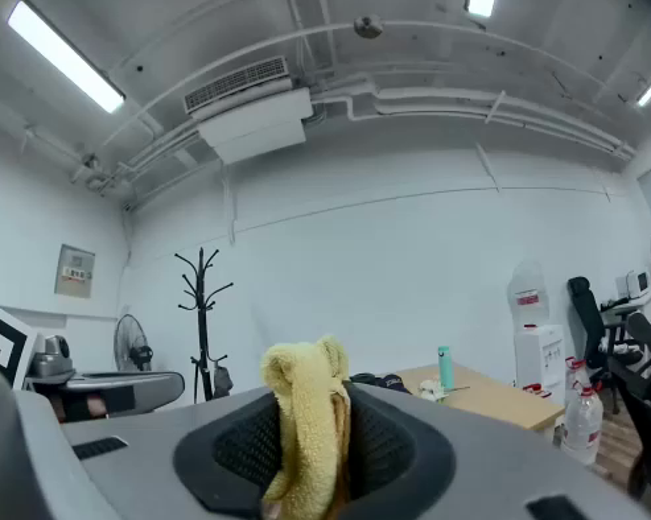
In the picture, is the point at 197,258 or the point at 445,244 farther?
the point at 197,258

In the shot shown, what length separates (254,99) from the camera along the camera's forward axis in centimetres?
152.0

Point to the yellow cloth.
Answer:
(305, 445)

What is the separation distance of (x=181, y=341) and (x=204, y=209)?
60.51 inches

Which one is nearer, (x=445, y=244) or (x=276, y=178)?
(x=445, y=244)

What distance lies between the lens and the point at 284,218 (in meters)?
1.953

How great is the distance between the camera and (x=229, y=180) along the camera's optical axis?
2.174 m

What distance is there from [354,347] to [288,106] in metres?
2.184

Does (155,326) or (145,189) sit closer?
(155,326)

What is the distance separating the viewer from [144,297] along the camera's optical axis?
1.941 meters

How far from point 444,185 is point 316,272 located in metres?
1.541

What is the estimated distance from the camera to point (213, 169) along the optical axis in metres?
2.326

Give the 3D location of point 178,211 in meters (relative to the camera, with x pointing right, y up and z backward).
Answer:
(-1.890, 0.671, -2.233)

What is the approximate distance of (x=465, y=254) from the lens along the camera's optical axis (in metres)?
1.599

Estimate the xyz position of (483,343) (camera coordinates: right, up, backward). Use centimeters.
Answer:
(133.9, -66.4, -134.9)

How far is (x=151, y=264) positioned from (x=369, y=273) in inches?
103.57

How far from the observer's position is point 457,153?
6.334 ft

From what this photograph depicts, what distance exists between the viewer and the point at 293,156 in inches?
87.00
